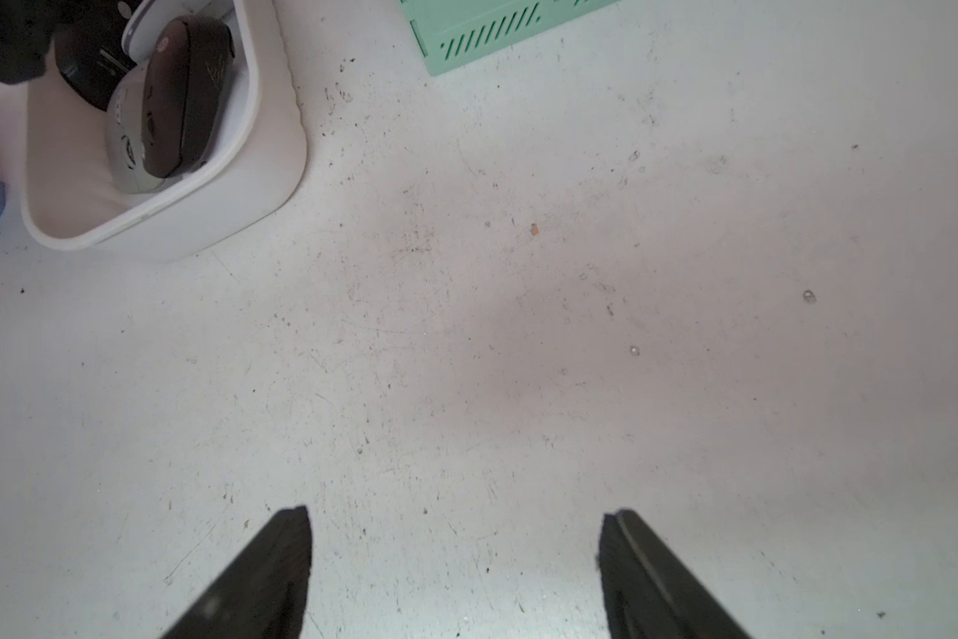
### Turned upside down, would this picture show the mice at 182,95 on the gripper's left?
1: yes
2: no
2

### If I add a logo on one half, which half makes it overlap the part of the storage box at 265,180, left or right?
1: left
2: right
1

